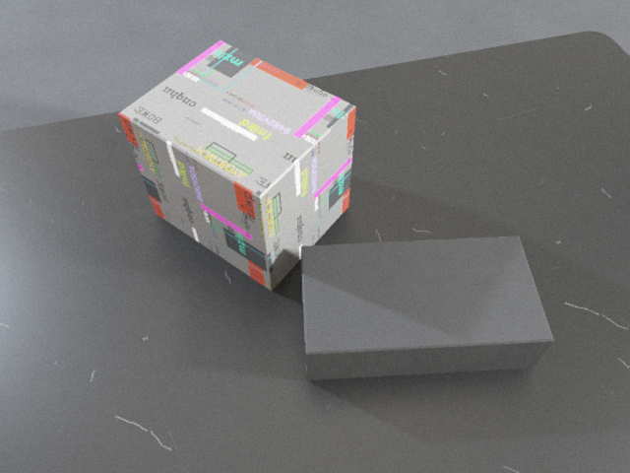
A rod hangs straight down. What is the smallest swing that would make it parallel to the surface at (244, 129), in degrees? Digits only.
90

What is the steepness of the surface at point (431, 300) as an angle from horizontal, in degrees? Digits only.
0

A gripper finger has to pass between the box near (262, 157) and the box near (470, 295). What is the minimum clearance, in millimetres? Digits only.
8

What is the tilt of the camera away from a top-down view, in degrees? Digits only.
36

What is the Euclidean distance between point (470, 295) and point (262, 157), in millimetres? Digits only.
116

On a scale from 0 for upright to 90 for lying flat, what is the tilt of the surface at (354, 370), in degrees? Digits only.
0

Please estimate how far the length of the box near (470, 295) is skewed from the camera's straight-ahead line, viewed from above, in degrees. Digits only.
87

